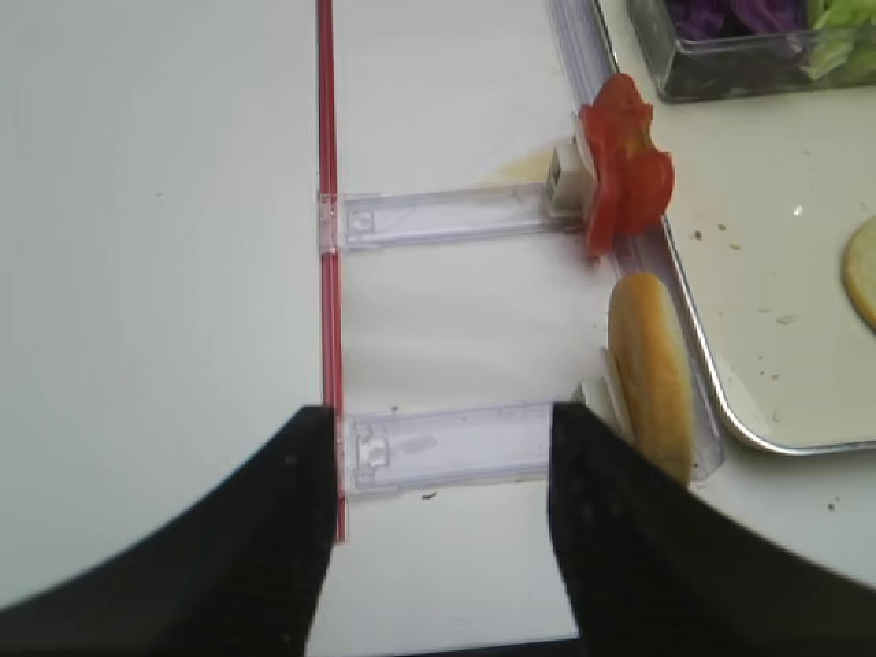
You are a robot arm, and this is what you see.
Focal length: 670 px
Project the fingertip-to-tray at pixel (748, 435) vector onto the approach axis: how long is it?
[A] 5.0 cm
[B] 8.8 cm
[C] 15.5 cm
[D] 2.9 cm
C

what's the side-to-side gap from the fingers to the tray at pixel (748, 435)
[A] right: 13.9 cm
[B] left: 13.9 cm
A

